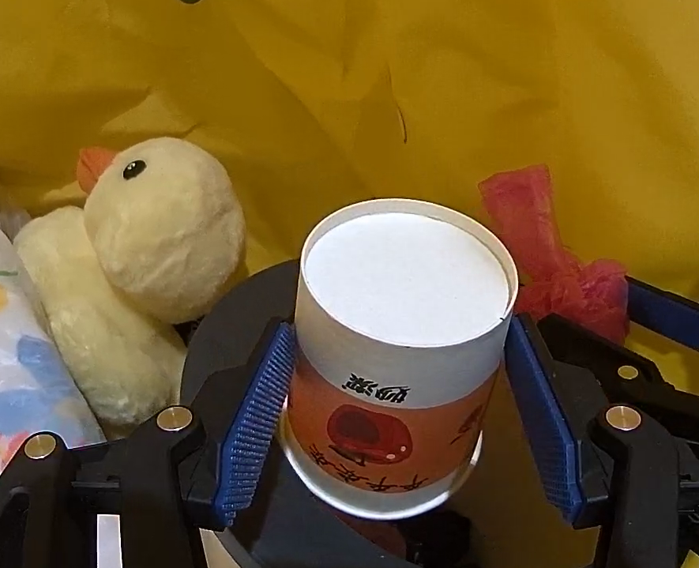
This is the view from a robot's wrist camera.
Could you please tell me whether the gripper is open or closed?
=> The gripper is open, with its jaws apart on either side of the cup.
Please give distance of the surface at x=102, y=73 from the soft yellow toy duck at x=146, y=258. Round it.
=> Approximately 20cm
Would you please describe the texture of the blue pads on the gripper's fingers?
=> The blue pads have a ridged texture made of fine parallel lines.
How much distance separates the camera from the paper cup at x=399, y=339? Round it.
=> Approximately 10cm
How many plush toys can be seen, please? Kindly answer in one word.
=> One
